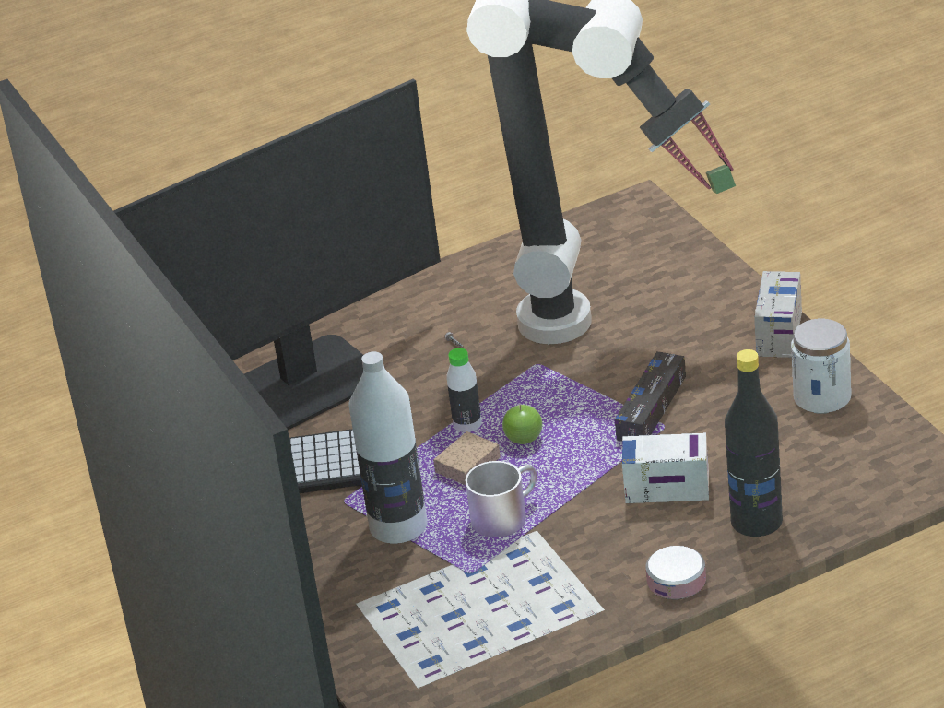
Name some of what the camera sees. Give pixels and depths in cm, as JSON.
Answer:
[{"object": "jar", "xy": [820, 366], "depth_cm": 413.1}]

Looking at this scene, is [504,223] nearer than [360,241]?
No

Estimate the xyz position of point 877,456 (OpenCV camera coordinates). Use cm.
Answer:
(60.9, 15.5, 409.3)

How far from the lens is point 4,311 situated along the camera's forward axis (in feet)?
20.61

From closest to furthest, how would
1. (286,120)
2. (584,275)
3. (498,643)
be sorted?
(498,643)
(584,275)
(286,120)

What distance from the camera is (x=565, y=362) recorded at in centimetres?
436.8

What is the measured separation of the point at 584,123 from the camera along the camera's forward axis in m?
6.68

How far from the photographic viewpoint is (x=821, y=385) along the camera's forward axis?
13.624 ft

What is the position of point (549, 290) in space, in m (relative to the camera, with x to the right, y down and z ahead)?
(0.125, -0.101, 4.356)

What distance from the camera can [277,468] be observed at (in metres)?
3.35

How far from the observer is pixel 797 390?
418.6 cm

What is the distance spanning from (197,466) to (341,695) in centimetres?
37.8

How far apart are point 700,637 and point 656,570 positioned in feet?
4.22

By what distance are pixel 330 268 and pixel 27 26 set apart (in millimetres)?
3320

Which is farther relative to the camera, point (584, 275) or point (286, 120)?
point (286, 120)

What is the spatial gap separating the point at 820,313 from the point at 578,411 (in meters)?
1.79

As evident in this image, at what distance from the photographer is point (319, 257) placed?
4.29m

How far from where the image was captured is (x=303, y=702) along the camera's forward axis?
368.5cm
